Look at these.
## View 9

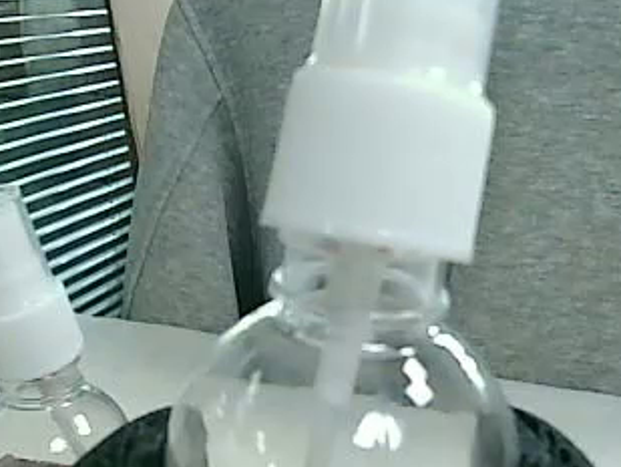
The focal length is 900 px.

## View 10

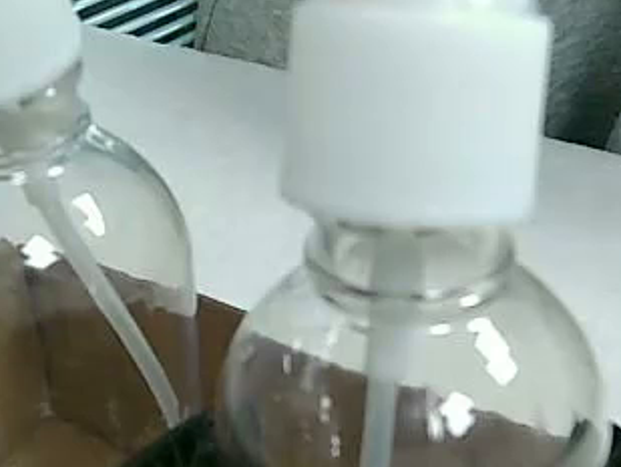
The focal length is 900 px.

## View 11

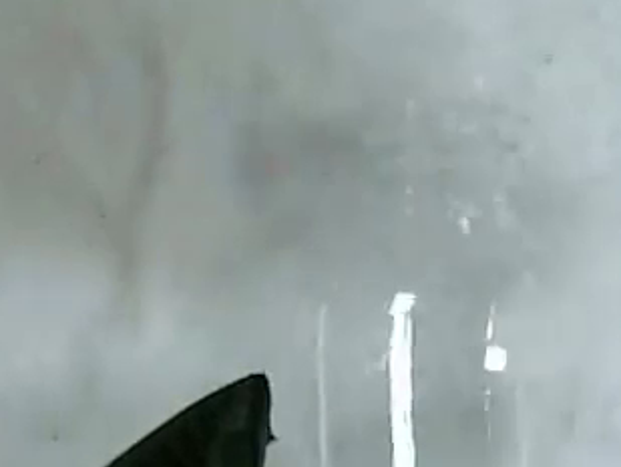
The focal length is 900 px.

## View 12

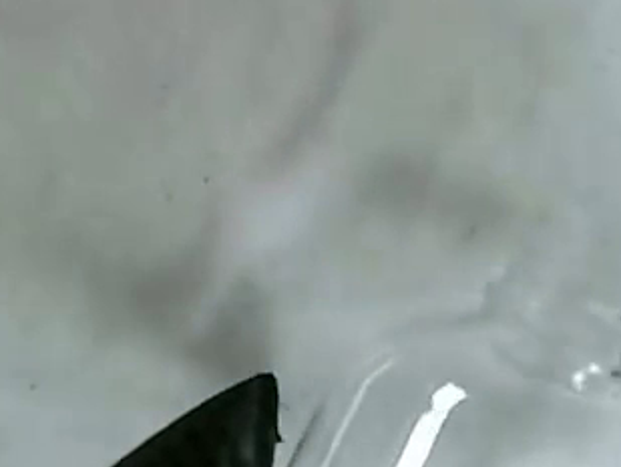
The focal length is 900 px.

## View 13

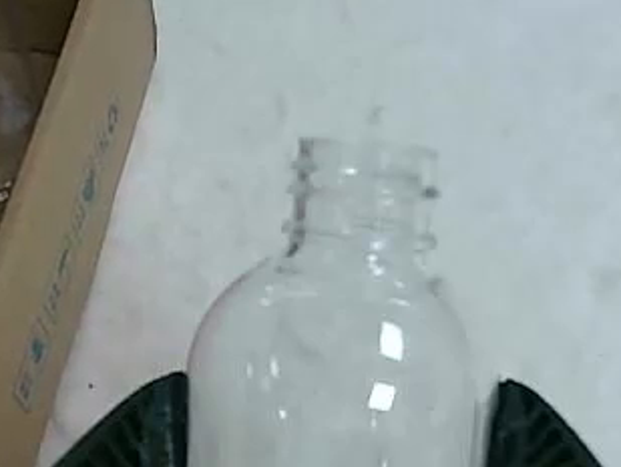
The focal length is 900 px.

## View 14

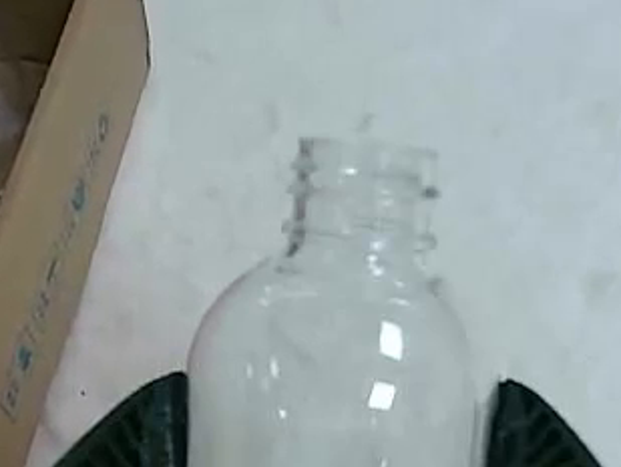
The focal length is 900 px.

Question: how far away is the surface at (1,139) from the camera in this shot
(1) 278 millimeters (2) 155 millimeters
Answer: 1

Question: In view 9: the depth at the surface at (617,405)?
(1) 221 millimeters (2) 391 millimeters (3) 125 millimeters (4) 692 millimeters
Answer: 2

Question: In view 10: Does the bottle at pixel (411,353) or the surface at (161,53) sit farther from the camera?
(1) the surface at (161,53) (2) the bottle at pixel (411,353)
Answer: 1

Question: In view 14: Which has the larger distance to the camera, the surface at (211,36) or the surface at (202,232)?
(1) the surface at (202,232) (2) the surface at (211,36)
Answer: 2

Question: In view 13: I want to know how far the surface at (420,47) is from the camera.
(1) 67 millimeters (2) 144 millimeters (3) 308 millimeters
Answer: 3

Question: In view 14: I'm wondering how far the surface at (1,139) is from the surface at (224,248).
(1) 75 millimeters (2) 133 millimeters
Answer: 1

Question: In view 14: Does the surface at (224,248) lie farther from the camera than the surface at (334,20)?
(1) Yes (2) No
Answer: 2

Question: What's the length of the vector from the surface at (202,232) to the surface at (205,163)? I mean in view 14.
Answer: 25 millimeters

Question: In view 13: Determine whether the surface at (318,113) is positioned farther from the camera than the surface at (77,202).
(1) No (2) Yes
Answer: 2

